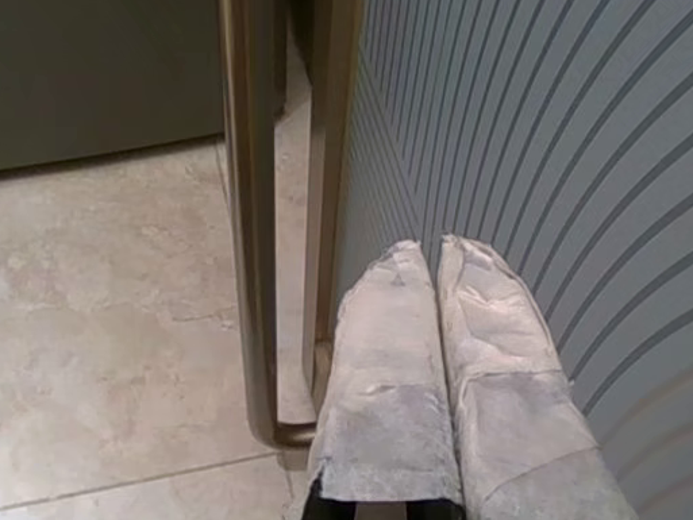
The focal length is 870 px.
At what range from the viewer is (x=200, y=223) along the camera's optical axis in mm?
937

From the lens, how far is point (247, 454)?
2.588 feet

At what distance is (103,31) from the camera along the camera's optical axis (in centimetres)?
82.8

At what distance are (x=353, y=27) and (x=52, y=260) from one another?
57.1 cm

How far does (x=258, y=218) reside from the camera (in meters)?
0.487

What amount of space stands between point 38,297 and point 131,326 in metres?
0.100

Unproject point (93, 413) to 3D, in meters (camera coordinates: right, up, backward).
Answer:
(-0.233, -0.142, -0.805)

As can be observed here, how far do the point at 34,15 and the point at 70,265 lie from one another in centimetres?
24.5

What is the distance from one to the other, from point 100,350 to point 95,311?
4.5 cm

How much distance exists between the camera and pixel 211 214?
3.098 feet

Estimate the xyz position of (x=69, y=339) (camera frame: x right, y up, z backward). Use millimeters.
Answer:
(-268, -77, -847)

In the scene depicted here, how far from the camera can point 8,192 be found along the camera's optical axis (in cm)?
94.0

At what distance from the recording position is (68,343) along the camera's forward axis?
845 mm

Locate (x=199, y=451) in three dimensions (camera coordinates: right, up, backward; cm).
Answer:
(-13.4, -17.4, -78.8)

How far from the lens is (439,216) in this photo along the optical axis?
385 millimetres

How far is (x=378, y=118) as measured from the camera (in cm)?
43.2

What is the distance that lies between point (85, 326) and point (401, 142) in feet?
1.779
